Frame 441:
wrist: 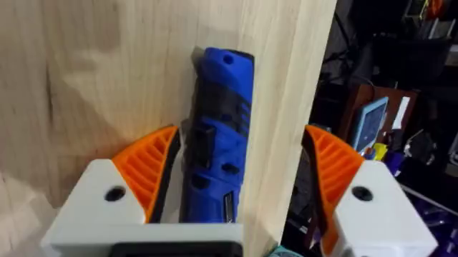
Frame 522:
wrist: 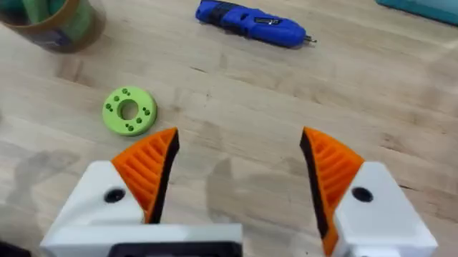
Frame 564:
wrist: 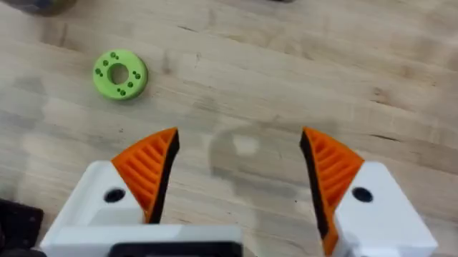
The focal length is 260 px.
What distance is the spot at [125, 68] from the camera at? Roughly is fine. Approx. 19 in
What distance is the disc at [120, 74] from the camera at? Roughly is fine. Approx. 19 in
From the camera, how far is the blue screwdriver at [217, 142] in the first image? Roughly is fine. Approx. 8 in
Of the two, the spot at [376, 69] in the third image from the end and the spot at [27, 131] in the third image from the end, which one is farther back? The spot at [376, 69] in the third image from the end
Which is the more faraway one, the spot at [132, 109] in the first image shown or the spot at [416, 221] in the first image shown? The spot at [132, 109] in the first image shown
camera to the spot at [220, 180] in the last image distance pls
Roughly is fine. Approx. 19 in
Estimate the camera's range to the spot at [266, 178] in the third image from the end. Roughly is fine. Approx. 14 in
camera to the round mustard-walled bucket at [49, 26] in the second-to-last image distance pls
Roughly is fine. Approx. 16 in
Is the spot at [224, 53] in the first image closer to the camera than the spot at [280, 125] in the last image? Yes
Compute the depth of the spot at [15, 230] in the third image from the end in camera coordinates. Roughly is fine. Approx. 6 in
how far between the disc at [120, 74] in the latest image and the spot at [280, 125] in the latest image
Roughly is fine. Approx. 12 in
